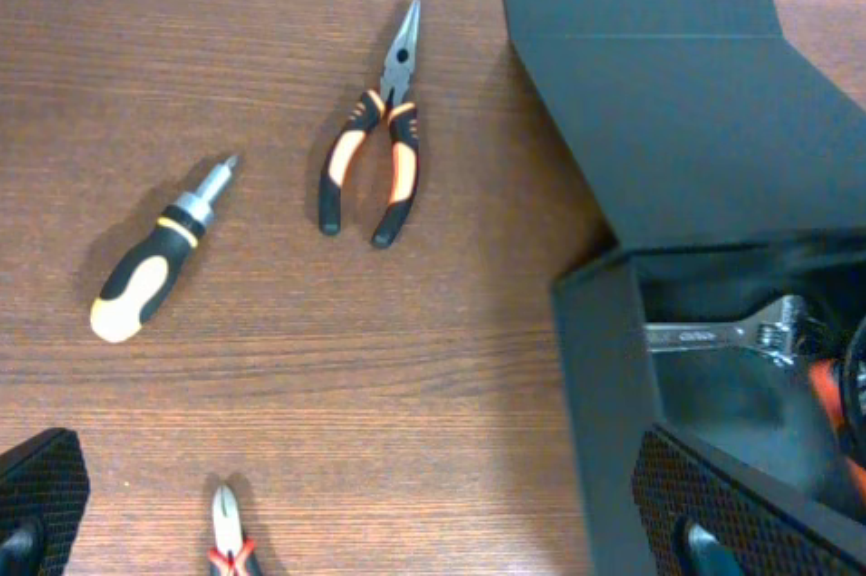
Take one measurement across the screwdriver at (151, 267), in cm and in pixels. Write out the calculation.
Real size: about 12.1 cm
Edges: (101, 335), (235, 155)
Apparent size = sqrt((235 - 101)^2 + (335 - 155)^2) = 224 px
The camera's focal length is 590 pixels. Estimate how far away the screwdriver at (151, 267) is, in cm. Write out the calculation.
Distance from the camera = focal length * real size / apparent size = 590 * 12.1 / 224 = 31.9 cm
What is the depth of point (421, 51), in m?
0.376
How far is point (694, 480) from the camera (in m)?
0.080
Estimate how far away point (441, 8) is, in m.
0.386
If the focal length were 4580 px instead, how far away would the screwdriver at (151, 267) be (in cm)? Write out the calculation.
Distance from the camera = focal length * real size / apparent size = 4580 * 12.1 / 224 = 247.4 cm
